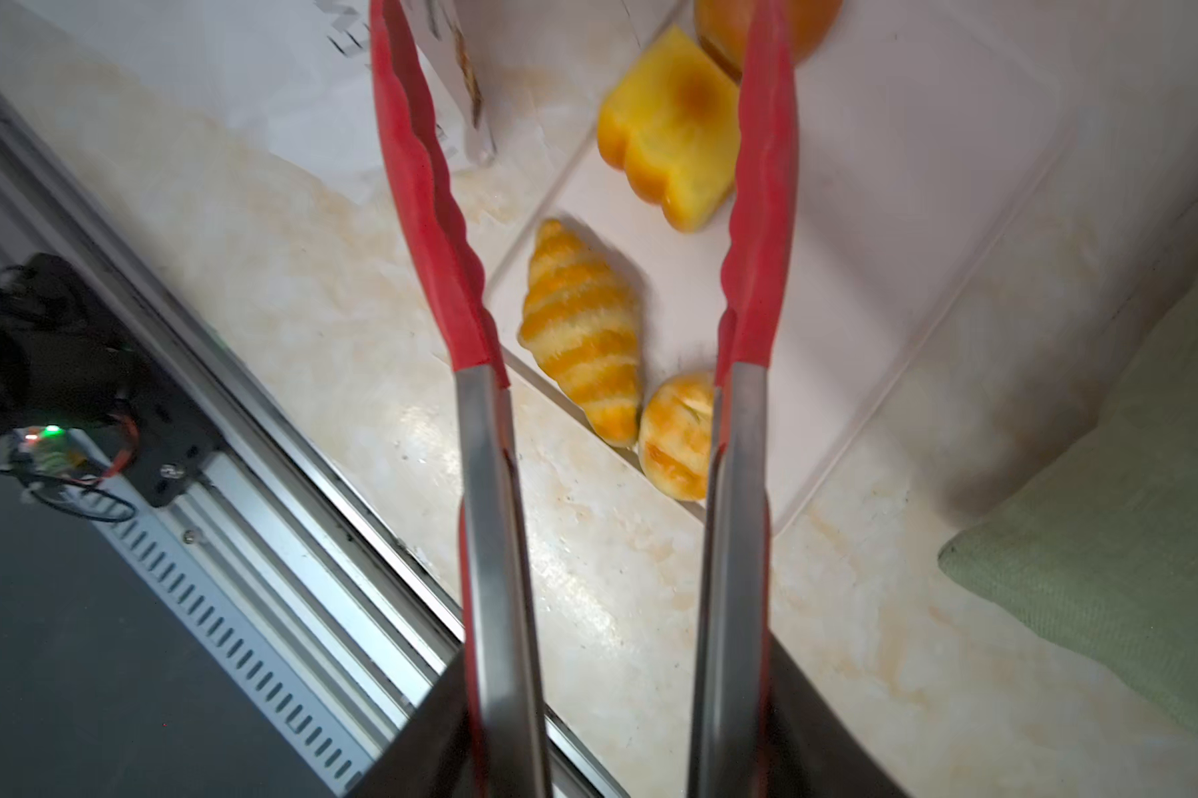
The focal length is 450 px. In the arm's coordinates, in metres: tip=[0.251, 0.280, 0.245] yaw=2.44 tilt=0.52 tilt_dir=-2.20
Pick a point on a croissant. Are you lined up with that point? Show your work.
Croissant: pixel (580, 325)
Where the gripper would land: (628, 484)
Offset right in the picture ≈ -0.030 m
Offset up in the picture ≈ 0.099 m
Picture right, in the arm's axes = (cos(yaw), sin(yaw)) = (cos(2.44), sin(2.44)) = (-0.764, 0.645)
Picture up, in the arm's axes = (-sin(yaw), cos(yaw)) = (-0.645, -0.764)
Move = offset right × picture right + offset up × picture up = -0.030 × (-0.764, 0.645) + 0.099 × (-0.645, -0.764) = (-0.041, -0.095) m
Goal = tip + move = (0.251, 0.280) + (-0.041, -0.095) = (0.210, 0.185) m
Length of the move = √((-0.041)² + (-0.095)²) = 0.103 m
Lined up (within 0.02 m)? 0.103 ≥ 0.02, so no
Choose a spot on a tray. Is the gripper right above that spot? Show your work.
Tray: pixel (930, 123)
Where the gripper would land: (628, 484)
Offset right in the picture ≈ 0.213 m
Offset up in the picture ≈ 0.240 m
Picture right, in the arm's axes = (cos(yaw), sin(yaw)) = (cos(2.44), sin(2.44)) = (-0.764, 0.645)
Picture up, in the arm's axes = (-sin(yaw), cos(yaw)) = (-0.645, -0.764)
Move = offset right × picture right + offset up × picture up = 0.213 × (-0.764, 0.645) + 0.240 × (-0.645, -0.764) = (-0.318, -0.046) m
Goal = tip + move = (0.251, 0.280) + (-0.318, -0.046) = (-0.067, 0.234) m
Length of the move = √((-0.318)² + (-0.046)²) = 0.321 m
Lined up (within 0.02 m)? 0.321 ≥ 0.02, so no
